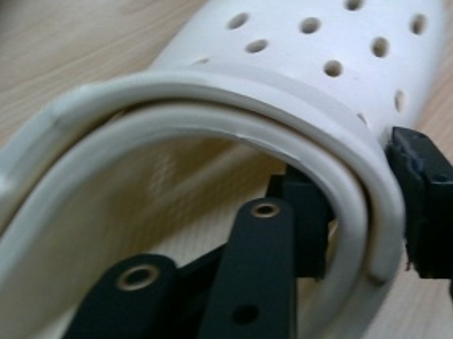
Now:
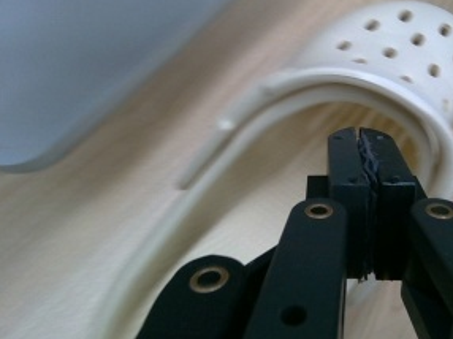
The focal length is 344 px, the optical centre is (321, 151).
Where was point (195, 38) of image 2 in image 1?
out of view
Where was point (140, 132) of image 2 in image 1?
out of view
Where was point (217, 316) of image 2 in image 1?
on the gripper
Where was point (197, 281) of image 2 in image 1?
on the gripper
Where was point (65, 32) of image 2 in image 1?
out of view
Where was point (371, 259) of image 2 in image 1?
on the gripper
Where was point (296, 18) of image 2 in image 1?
out of view
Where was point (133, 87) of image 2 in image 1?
out of view
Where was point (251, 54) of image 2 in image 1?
out of view
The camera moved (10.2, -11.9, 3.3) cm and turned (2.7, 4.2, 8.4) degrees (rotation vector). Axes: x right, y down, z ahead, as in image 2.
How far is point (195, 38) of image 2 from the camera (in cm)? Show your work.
Match in image 1: out of view, so can't triangulate
Depth ≈ 23.5 cm
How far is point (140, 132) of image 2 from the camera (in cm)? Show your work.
Match in image 1: out of view, so can't triangulate
Depth ≈ 20.1 cm
